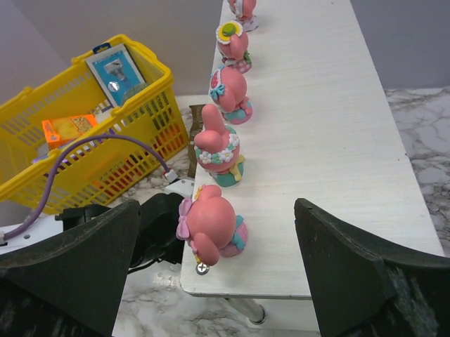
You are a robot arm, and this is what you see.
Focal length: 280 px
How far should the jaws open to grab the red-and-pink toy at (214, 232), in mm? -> 41 mm
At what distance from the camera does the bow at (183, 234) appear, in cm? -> The depth is 19.5 cm.
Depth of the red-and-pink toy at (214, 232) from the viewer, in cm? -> The red-and-pink toy at (214, 232) sits about 19.2 cm away.
